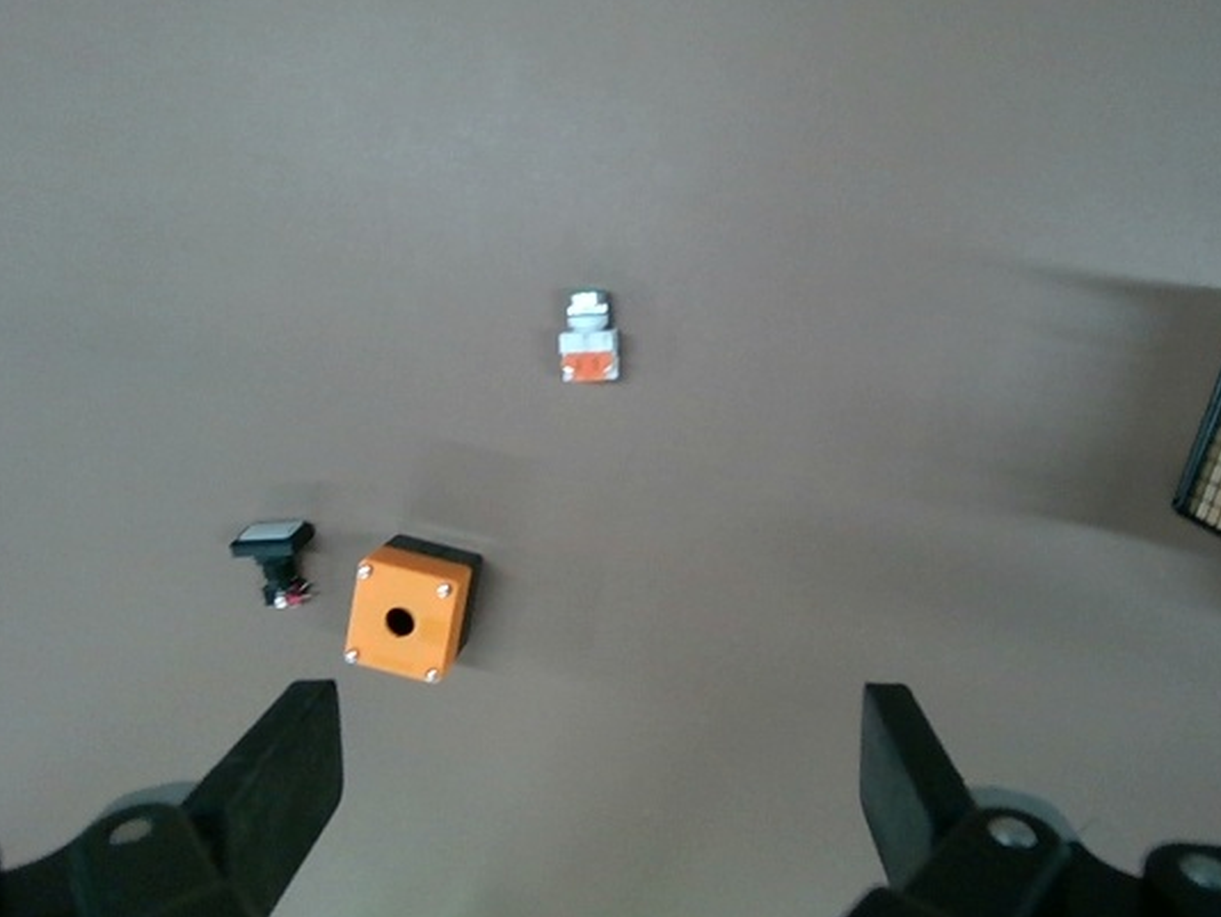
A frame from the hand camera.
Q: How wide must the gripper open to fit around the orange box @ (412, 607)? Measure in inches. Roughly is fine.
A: About 3 inches
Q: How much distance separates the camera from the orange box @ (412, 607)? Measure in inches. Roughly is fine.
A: About 24 inches
